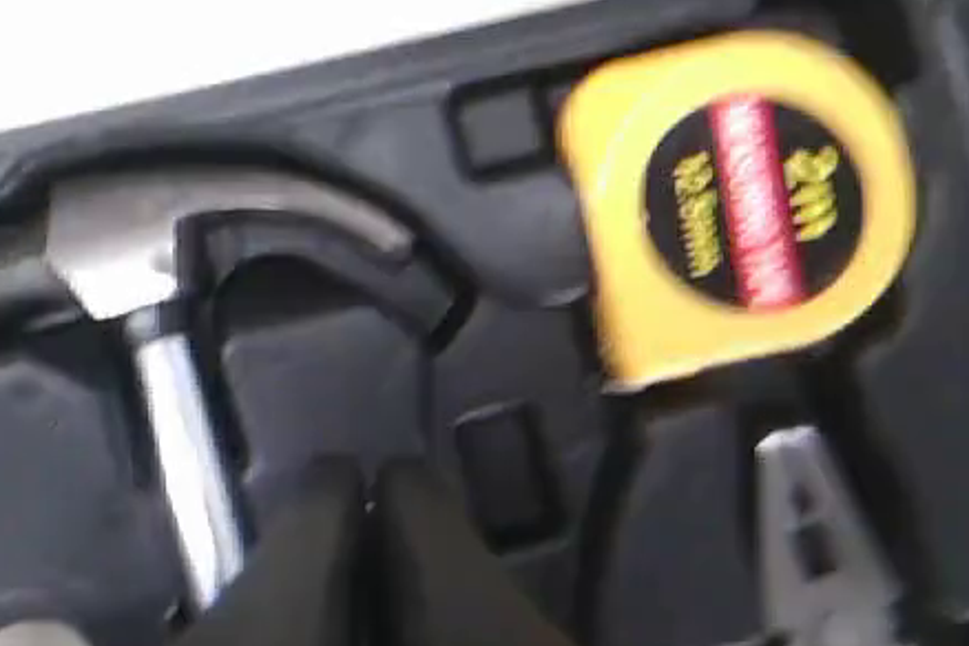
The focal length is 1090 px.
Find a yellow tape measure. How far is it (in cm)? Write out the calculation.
Pixel: (740, 198)
Opposite edges: (588, 232), (909, 159)
Size in the image = √((909 − 588)² + (232 − 159)²) = 329 px
True size ≈ 5.9 cm
Depth = focal length × true size / size in the image = 1090 × 5.9 / 329 = 19.5 cm
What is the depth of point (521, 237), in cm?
19.1
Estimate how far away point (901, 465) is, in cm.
19.8
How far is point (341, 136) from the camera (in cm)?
19.0
